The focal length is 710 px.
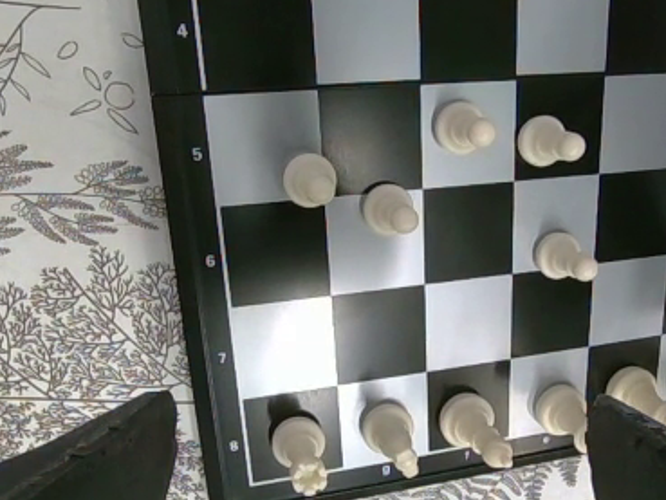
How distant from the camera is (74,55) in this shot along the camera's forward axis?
0.213m

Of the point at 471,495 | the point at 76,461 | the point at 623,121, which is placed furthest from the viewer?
the point at 471,495

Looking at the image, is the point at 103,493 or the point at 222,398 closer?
the point at 103,493

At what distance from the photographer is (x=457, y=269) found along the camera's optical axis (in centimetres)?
23.4

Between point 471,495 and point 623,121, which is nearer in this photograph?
point 623,121

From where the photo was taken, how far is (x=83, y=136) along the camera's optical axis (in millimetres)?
218

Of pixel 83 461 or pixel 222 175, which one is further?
pixel 222 175

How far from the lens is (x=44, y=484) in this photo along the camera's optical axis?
94 mm

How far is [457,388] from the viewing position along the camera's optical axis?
9.62 inches

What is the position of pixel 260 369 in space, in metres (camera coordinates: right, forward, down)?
(-0.023, 0.228, 0.039)

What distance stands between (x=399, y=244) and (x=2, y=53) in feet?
0.416

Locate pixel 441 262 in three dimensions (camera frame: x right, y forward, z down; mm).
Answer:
(36, 232, 4)

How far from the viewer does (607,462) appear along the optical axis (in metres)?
0.126

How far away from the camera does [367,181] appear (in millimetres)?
221

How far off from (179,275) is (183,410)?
0.179 ft

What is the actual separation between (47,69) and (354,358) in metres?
0.126

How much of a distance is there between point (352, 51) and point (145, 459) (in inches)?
5.21

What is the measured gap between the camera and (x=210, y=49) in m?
0.204

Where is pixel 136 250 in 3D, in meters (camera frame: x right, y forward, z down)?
(-0.062, 0.228, 0.000)

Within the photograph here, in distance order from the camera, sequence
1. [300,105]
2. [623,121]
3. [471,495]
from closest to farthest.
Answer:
[300,105], [623,121], [471,495]

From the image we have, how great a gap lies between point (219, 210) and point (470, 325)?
9.3 cm

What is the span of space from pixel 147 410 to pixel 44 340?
11.1 cm

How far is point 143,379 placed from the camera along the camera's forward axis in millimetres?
238
